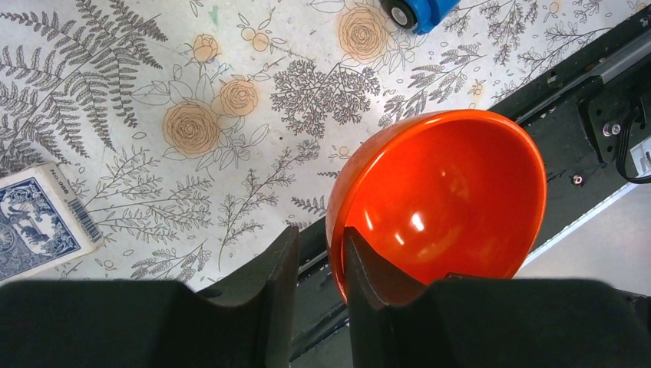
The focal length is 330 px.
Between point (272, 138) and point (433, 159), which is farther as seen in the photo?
point (272, 138)

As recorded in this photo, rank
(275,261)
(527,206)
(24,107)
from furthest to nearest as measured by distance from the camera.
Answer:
(24,107) > (527,206) > (275,261)

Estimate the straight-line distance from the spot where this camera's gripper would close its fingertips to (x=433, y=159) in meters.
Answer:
0.071

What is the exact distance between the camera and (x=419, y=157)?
17.3 cm

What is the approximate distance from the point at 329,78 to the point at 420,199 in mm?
124

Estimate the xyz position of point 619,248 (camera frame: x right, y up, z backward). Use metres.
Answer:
(0.321, -0.066, -0.358)

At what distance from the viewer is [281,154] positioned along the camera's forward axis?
25.7cm

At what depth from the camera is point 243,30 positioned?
232 millimetres

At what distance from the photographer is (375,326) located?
0.201ft

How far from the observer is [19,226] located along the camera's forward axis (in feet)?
0.697

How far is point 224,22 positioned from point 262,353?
22.8 centimetres

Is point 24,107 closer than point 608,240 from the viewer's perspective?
Yes

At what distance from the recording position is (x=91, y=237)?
22.8cm

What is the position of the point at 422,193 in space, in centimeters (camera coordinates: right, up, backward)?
(5.3, -0.3, -18.2)

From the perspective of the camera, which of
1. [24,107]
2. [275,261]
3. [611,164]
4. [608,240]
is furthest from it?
[608,240]

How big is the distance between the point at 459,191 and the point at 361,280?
11.5cm

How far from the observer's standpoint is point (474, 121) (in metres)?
0.140

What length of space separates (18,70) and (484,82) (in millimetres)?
341

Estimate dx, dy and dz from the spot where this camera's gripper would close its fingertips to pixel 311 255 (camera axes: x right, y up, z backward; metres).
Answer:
(-0.012, -0.040, -0.137)

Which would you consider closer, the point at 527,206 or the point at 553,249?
the point at 527,206

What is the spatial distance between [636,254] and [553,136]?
0.191 meters

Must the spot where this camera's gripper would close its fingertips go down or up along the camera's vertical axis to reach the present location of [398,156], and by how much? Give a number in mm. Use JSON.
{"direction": "up", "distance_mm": 35}

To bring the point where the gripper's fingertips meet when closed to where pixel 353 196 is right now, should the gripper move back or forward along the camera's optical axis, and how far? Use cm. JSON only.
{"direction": "back", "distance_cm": 2.4}

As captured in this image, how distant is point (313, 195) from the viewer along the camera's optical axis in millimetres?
271

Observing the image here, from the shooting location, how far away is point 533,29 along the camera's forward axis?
0.917 feet

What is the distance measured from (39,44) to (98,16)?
0.132 ft

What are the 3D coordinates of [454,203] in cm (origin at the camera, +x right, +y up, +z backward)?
(7.0, -0.9, -18.1)
